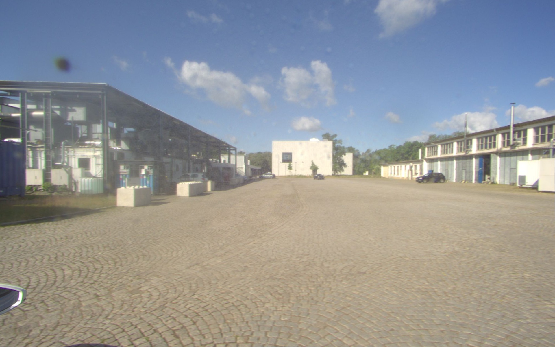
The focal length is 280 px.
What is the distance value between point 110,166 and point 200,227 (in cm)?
1390

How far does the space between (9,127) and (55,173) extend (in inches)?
201

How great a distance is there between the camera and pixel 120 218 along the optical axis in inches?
379

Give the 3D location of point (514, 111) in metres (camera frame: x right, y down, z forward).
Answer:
(29.07, -7.90, 34.87)

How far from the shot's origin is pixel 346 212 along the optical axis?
11.2 m

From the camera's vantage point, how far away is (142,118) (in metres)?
30.3

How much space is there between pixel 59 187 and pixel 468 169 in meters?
51.8

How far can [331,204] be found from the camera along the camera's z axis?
14.5m

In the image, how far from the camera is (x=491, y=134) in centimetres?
3978

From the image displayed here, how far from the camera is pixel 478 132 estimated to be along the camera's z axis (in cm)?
4172

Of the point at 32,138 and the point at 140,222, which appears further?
the point at 32,138

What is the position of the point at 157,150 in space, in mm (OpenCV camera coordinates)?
(-13076, -2959, 30859)

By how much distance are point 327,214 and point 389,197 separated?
9.59 m

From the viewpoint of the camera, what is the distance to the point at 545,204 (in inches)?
549

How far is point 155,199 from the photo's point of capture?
15884 millimetres

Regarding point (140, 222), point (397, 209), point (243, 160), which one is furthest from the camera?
point (243, 160)

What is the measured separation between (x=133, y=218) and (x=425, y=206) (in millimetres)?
12400

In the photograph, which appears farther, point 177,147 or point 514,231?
point 177,147

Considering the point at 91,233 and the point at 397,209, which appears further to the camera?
the point at 397,209

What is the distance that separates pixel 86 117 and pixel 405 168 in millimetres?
65565

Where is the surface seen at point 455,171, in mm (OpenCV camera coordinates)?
(30376, -1128, 48354)

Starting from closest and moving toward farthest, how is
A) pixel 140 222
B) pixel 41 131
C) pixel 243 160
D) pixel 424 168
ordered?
1. pixel 140 222
2. pixel 41 131
3. pixel 424 168
4. pixel 243 160

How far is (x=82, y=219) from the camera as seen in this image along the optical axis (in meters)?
9.38
